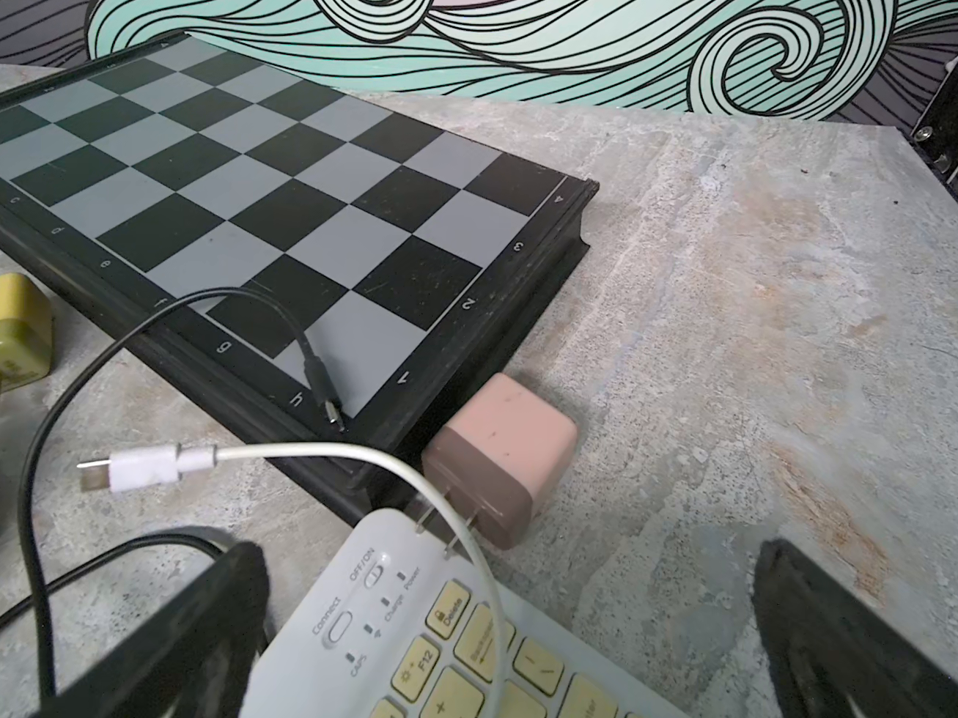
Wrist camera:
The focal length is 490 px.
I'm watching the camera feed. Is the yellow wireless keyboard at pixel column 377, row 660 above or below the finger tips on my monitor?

Below.

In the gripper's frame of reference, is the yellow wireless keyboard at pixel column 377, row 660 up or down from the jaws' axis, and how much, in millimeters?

Down 76 mm.

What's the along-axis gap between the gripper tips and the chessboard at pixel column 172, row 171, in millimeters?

191 mm.

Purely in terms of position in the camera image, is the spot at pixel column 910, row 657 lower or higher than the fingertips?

Lower.

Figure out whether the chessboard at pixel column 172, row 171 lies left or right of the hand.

Left.

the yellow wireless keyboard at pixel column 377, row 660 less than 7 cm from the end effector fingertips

No.

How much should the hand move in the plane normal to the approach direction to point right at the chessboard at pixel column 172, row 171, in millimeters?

Left 173 mm and up 24 mm.

